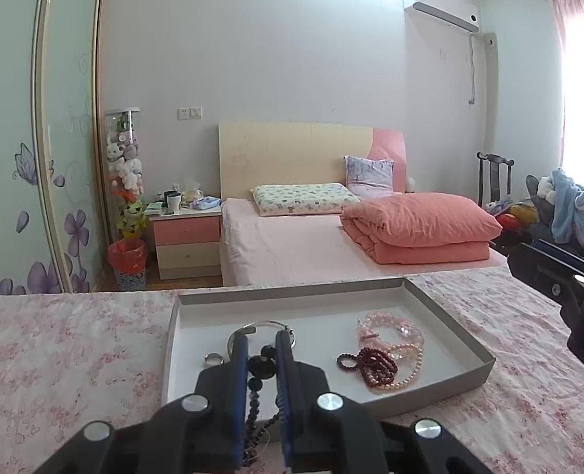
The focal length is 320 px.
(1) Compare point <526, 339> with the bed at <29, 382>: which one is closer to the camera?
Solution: the bed at <29, 382>
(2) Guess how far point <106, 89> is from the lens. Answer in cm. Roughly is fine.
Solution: approximately 185 cm
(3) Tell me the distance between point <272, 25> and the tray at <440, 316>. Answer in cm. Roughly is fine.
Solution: approximately 238 cm
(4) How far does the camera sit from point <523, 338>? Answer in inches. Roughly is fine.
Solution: approximately 14 in
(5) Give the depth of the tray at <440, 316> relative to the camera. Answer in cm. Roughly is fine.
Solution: approximately 37 cm
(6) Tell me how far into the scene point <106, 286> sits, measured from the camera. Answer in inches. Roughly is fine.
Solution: approximately 75 in
